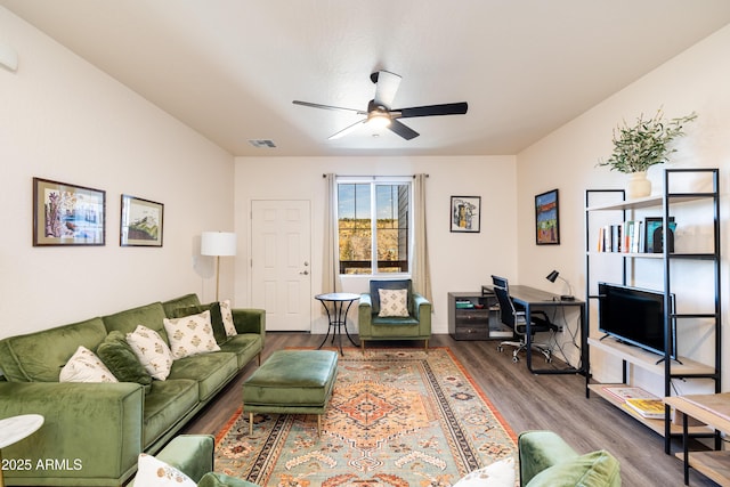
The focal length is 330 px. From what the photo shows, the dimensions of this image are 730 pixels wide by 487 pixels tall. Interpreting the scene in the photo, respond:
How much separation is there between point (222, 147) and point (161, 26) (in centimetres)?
273

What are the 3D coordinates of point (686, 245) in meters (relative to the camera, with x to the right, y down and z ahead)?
(2.35, 0.02, 2.42)

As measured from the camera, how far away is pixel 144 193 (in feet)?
10.4

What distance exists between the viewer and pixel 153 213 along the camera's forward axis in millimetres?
3279

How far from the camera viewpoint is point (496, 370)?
3627mm

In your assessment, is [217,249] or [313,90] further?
[217,249]

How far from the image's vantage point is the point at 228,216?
16.4 ft

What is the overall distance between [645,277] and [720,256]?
2.30 feet

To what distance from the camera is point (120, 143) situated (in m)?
2.85

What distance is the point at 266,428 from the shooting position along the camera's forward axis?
2.48m

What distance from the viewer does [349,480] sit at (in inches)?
76.4

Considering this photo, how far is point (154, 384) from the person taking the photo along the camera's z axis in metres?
2.28

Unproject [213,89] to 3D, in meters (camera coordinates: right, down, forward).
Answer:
(-1.35, -1.38, 2.95)

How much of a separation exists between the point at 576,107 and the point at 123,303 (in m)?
4.72

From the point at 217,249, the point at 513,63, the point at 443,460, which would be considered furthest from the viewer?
the point at 217,249

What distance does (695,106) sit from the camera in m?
2.36

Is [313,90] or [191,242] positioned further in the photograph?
[191,242]

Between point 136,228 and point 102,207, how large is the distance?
1.39 ft

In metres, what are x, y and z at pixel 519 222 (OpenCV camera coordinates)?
(2.40, -0.32, 5.14)

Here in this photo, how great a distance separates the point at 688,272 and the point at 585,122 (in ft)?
6.09

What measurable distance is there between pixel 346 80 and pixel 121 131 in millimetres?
1991

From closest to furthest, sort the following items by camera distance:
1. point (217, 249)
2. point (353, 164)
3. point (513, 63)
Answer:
point (513, 63) < point (217, 249) < point (353, 164)

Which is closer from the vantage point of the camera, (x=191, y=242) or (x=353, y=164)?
(x=191, y=242)
